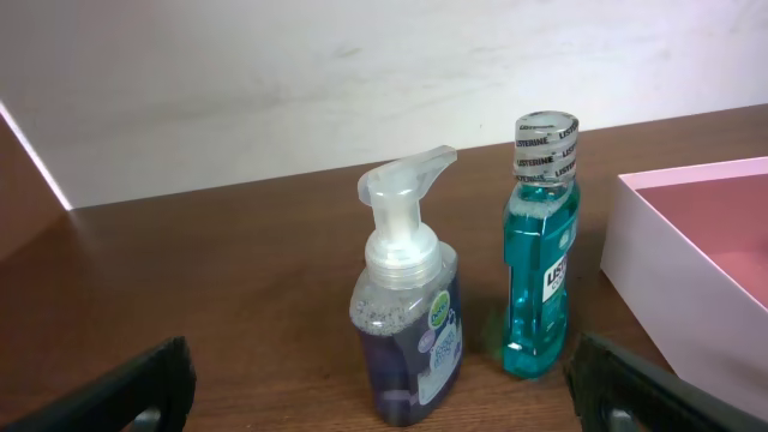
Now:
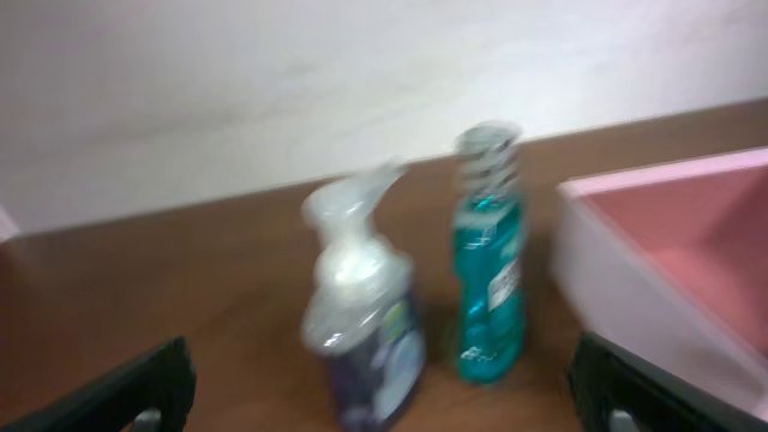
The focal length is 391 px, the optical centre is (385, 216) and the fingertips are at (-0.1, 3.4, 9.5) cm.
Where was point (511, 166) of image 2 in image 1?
[572, 153]
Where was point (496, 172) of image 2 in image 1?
[558, 159]
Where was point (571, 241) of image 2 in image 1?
[628, 237]
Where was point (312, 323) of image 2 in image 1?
[360, 303]
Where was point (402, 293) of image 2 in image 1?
[450, 280]
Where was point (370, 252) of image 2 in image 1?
[420, 236]
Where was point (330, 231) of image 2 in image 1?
[383, 211]
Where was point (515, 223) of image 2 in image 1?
[571, 215]
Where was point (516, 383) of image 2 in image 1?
[559, 380]
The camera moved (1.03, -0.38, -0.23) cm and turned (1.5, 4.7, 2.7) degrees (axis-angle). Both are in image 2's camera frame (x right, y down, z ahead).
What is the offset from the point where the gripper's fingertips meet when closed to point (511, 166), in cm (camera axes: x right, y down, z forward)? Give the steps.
Same point in image 1: (572, 153)
Lens distortion: small
Corrected for the turn = (572, 153) rotated by (-1.5, -4.7, -2.7) degrees = (531, 158)
Parallax in x = 531 − 511 = 20 px
Pixels from centre = 531 − 385 = 146 px
Depth = (focal length × move right − pixels from centre × move ahead) ÷ parallax = (391 × 1.03 − 146 × (-0.23)) ÷ 20 = (402.73 − (-33.58)) ÷ 20 = 436.31 ÷ 20 = 21.8 cm
Right of the camera = (x − centre x) × depth ÷ focal length = (511 − 385) × 21.8 ÷ 391 = 7.0 cm
Down from the camera = (y − centre y) × depth ÷ focal length = (166 − 216) × 21.8 ÷ 391 = -2.8 cm
From the fingertips = (right, down, depth) − fingertips = (7.0, -2.8, 21.8) − (-0.1, 3.4, 9.5) = (7.1, -6.2, 12.3) cm
Would the fingertips close on that exact spot? no
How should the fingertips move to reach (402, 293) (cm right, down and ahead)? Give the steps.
Same point in image 1: (450, 280)
Lens distortion: small
Corrected for the turn = (450, 280) rotated by (-1.5, -4.7, -2.7) degrees = (421, 287)
Parallax in x = 421 − 402 = 19 px
Pixels from centre = 421 − 385 = 36 px
Depth = (focal length × move right − pixels from centre × move ahead) ÷ parallax = (391 × 1.03 − 36 × (-0.23)) ÷ 19 = (402.73 − (-8.28)) ÷ 19 = 411.01 ÷ 19 = 21.6 cm
Right of the camera = (x − centre x) × depth ÷ focal length = (402 − 385) × 21.6 ÷ 391 = 0.9 cm
Down from the camera = (y − centre y) × depth ÷ focal length = (293 − 216) × 21.6 ÷ 391 = 4.3 cm
From the fingertips = (right, down, depth) − fingertips = (0.9, 4.3, 21.6) − (-0.1, 3.4, 9.5) = (1.0, 0.9, 12.1) cm
Would the fingertips close on that exact spot? no
